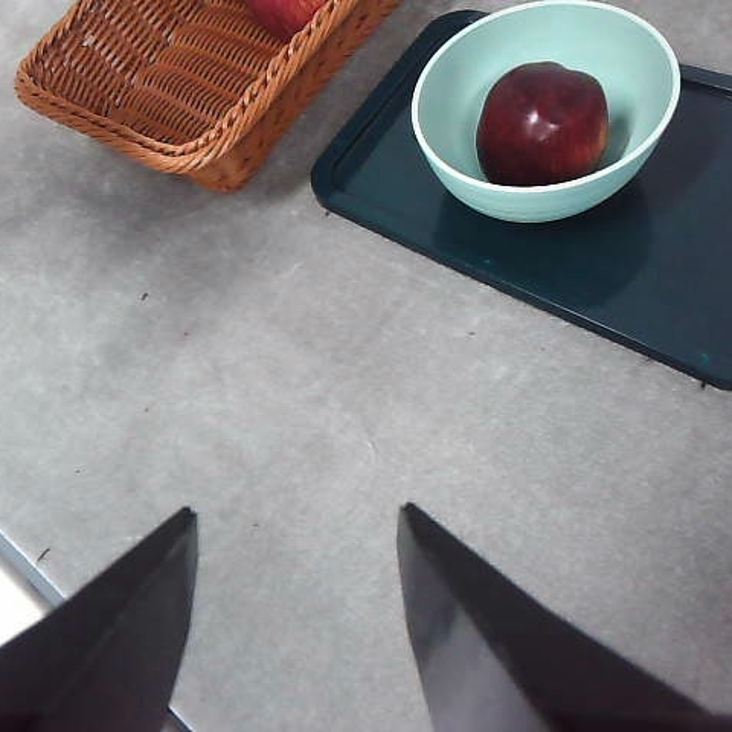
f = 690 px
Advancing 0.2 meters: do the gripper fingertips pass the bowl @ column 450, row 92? no
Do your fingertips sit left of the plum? yes
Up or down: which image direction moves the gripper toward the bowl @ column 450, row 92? up
